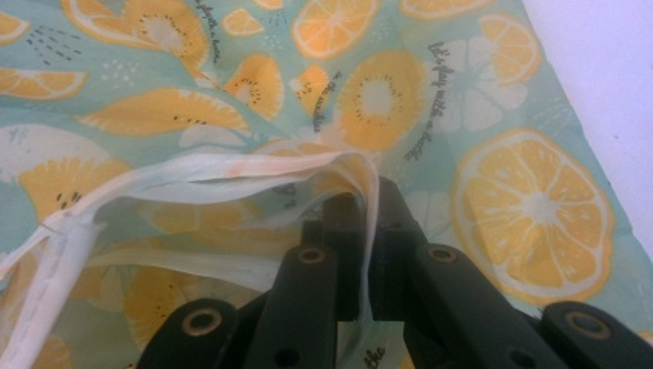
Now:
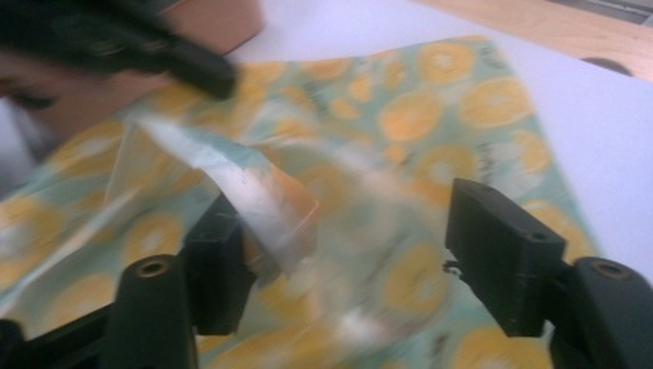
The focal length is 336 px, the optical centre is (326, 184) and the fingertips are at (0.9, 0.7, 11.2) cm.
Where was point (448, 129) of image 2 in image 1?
[387, 27]
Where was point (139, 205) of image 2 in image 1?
out of view
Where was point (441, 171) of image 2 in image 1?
[376, 93]
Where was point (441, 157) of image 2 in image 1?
[376, 72]
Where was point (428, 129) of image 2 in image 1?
[360, 33]
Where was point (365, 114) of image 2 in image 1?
[274, 26]
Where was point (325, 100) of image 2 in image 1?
[218, 13]
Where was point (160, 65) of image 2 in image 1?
out of view
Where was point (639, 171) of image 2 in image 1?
out of view
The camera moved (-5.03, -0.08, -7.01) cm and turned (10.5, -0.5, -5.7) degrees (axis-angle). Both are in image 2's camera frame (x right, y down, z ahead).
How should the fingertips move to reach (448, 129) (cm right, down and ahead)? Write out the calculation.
Match in image 1: (387, 27)
Lens distortion: small
Without the rotation = (387, 27) rotated by (-10.5, 0.5, 5.7) degrees = (398, 103)
Shift in x = 398 - 448 = -50 px
Pixels from centre = 398 - 326 = 72 px
Depth = (focal length * move right - pixels from centre * move ahead) / shift = (336 * (-5.03) - 72 * (-7.01)) / (-50) = (-1690.08 - (-504.72)) / (-50) = -1185.36 / (-50) = 23.7 cm
Right of the camera = (x - centre x) * depth / focal length = (448 - 326) * 23.7 / 336 = 8.6 cm
Down from the camera = (y - centre y) * depth / focal length = (129 - 184) * 23.7 / 336 = -3.9 cm
Offset = (right, down, depth) - fingertips = (8.6, -3.9, 23.7) - (0.9, 0.7, 11.2) = (7.7, -4.6, 12.5) cm
Between the fingers? no
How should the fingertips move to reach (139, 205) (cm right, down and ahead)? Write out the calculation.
Match in image 1: out of view, so can't triangulate
Depth ~ 22.0 cm
Right of the camera = (x - centre x) * depth / focal length = (139 - 326) * 22.0 / 336 = -12.2 cm
Down from the camera = (y - centre y) * depth / focal length = (205 - 184) * 22.0 / 336 = 1.4 cm
Offset = (right, down, depth) - fingertips = (-12.2, 1.4, 22.0) - (0.9, 0.7, 11.2) = (-13.1, 0.7, 10.8) cm
Between the fingers? no
